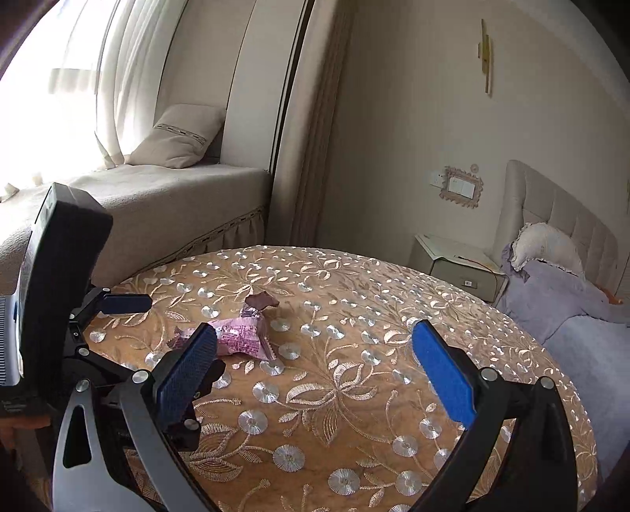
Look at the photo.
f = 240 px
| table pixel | (354, 394) |
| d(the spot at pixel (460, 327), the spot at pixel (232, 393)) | 34.8cm |
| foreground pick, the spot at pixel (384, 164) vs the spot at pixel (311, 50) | the spot at pixel (311, 50) |
